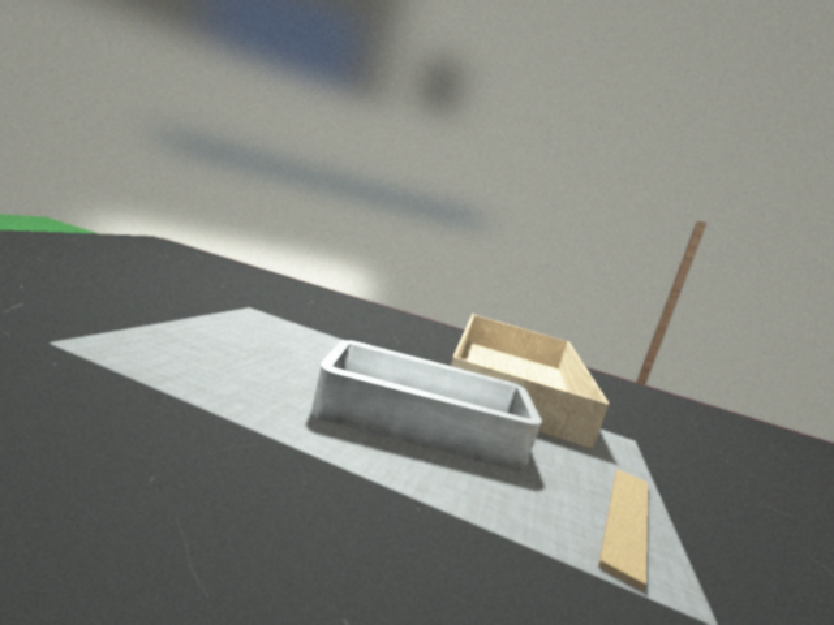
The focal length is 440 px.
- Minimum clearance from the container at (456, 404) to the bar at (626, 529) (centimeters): 5.7 cm
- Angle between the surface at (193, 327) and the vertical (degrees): 90 degrees
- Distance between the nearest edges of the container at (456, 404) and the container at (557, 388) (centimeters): 0.5 cm
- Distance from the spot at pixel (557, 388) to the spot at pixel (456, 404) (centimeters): 11.8 cm
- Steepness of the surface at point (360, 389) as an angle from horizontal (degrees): 90 degrees
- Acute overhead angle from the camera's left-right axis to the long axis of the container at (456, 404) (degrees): 3 degrees
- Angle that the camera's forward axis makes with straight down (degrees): 79 degrees
